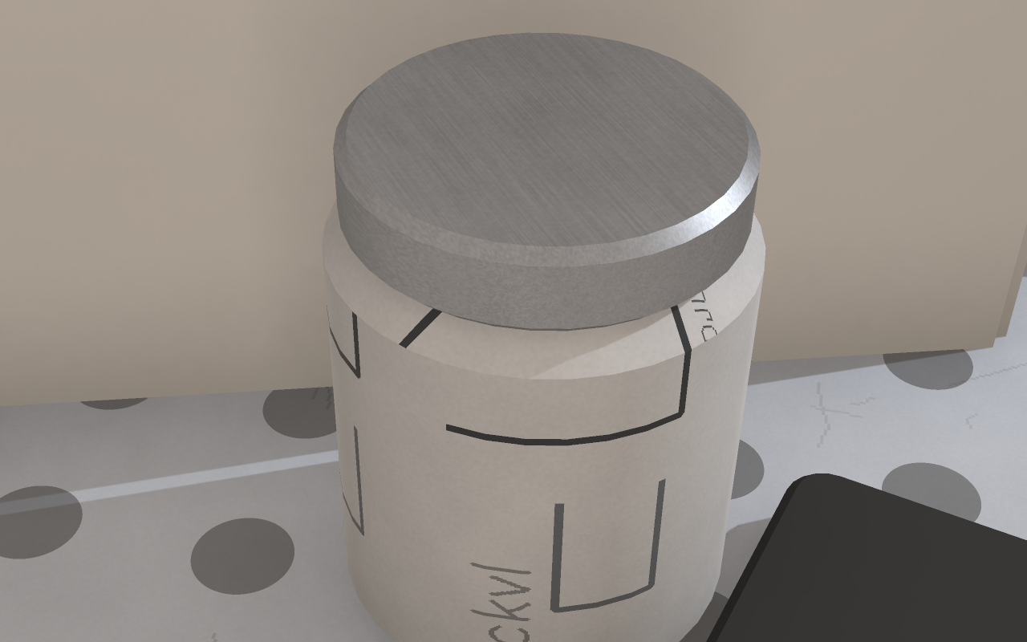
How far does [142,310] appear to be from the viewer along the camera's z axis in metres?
0.32

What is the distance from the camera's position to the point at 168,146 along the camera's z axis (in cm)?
29.2

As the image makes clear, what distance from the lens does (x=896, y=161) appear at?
1.026 ft

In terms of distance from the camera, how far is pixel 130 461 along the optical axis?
1.035ft

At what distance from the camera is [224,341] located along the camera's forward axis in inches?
12.73

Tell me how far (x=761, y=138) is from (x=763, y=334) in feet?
0.17

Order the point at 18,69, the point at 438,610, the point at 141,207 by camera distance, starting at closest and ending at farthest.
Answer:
1. the point at 438,610
2. the point at 18,69
3. the point at 141,207

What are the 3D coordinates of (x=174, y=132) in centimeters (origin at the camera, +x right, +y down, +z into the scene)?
(-6.4, -3.6, 29.1)

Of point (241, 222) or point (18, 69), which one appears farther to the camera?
point (241, 222)

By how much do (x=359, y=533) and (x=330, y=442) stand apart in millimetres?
57

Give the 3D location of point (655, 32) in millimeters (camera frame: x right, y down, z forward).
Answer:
(27, -54, 288)

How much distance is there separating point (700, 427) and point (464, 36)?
9.1 centimetres

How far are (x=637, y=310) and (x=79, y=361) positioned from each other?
0.15m

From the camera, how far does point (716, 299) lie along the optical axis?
23.0 centimetres

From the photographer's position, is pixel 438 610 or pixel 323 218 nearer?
pixel 438 610

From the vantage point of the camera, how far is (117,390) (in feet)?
1.08

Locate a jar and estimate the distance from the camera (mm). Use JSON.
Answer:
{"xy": [540, 339], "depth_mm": 221}

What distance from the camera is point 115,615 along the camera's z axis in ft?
0.93
